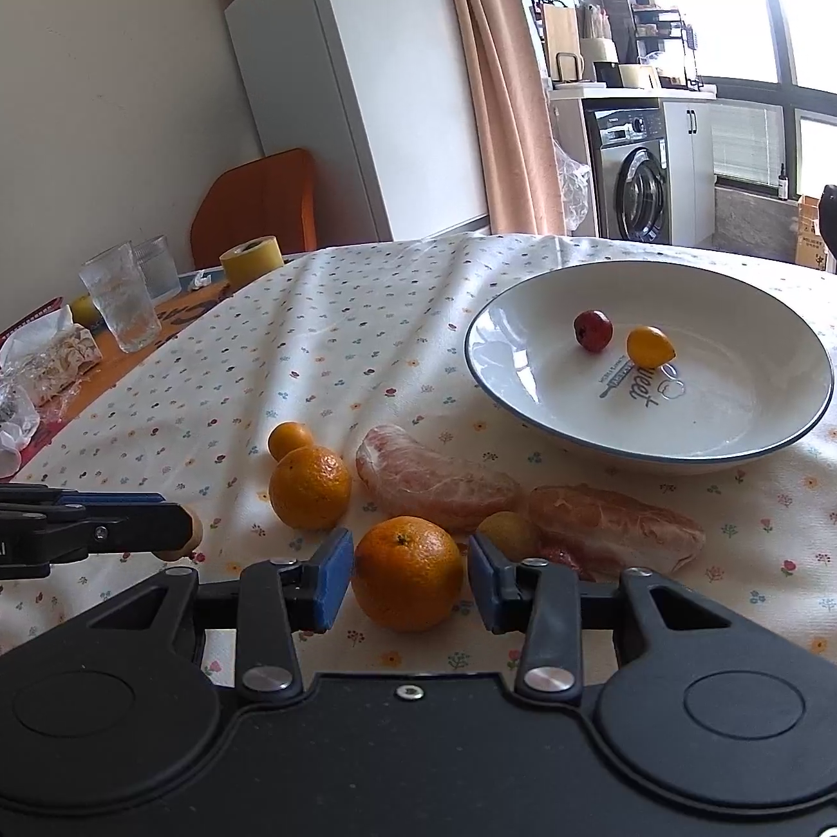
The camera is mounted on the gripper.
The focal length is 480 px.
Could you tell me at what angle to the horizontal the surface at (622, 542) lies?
37 deg.
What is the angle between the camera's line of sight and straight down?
54 deg.
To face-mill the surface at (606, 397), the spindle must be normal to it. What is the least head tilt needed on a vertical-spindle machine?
1 deg.
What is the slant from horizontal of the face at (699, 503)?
0 deg.
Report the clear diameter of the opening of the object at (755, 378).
198 mm.
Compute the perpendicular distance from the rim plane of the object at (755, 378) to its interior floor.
35 mm.
